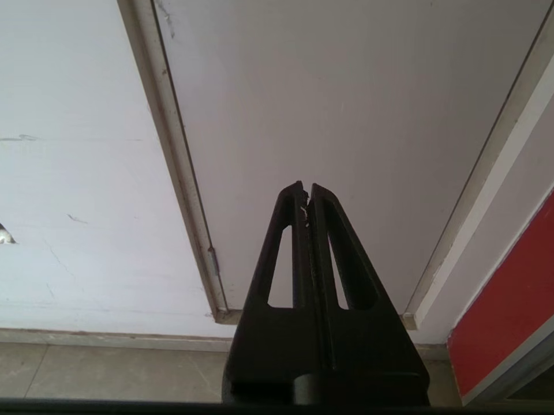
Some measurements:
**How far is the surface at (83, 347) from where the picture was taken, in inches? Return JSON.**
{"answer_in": 47.2}

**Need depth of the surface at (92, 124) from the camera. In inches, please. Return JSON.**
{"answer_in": 23.4}

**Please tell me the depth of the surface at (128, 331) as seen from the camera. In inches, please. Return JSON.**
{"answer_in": 44.9}

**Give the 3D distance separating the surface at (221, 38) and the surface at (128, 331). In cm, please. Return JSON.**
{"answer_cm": 95.2}

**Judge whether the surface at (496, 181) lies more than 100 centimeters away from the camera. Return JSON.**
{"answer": false}

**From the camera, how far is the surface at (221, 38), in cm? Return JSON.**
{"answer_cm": 51.8}

